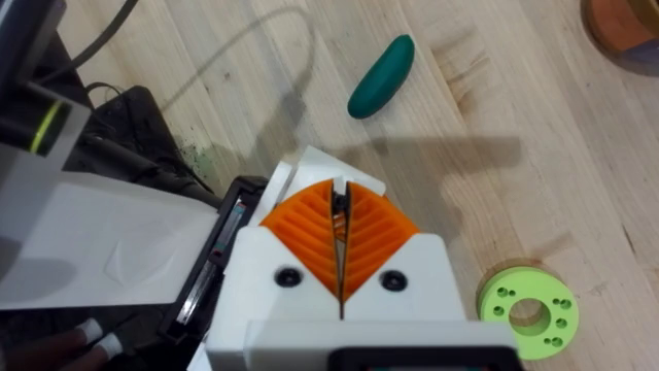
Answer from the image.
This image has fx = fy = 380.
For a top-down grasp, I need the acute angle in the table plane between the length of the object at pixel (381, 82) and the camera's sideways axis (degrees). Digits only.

51

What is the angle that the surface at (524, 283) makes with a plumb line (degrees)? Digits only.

88

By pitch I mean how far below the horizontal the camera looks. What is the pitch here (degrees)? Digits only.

79

